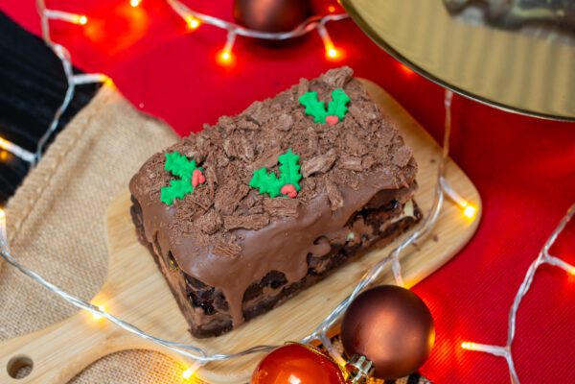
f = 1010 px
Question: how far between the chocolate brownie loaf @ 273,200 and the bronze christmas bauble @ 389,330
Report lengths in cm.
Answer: 10.3

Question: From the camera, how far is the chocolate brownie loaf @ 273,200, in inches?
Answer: 23.9

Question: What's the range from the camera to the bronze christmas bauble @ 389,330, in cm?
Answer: 59.4

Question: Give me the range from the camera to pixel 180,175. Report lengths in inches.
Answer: 24.5

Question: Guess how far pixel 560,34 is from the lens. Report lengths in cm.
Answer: 37.7

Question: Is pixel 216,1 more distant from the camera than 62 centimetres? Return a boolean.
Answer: true

